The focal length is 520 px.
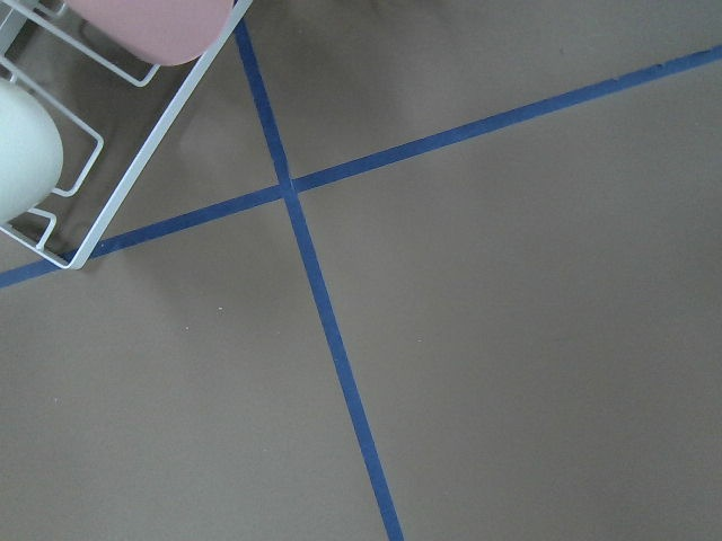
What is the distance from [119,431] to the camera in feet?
1.16

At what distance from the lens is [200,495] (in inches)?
13.83

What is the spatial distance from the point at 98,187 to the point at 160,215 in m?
0.05

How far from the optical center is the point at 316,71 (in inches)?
14.04

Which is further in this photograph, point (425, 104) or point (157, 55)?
point (425, 104)

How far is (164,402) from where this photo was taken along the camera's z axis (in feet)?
1.16

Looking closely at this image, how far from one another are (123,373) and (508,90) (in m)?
0.32

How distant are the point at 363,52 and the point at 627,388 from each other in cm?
28.7

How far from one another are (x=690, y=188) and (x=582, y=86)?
0.329 feet

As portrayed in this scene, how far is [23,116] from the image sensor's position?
249mm

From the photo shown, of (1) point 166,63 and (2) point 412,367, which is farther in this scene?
(2) point 412,367

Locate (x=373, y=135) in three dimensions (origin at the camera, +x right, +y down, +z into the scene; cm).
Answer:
(0.8, -9.3, 35.5)

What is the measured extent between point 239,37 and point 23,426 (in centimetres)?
30.2

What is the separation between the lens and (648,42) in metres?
0.35

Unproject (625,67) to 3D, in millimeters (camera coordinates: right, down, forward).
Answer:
(179, -140, 354)

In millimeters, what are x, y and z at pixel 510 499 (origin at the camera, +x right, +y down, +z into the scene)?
(99, 151, 349)

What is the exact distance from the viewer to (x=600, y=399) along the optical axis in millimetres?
350

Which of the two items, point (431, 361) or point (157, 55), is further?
point (431, 361)

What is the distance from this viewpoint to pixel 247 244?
0.35m

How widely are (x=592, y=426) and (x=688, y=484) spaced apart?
0.245 ft

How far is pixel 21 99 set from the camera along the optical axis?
0.25 metres
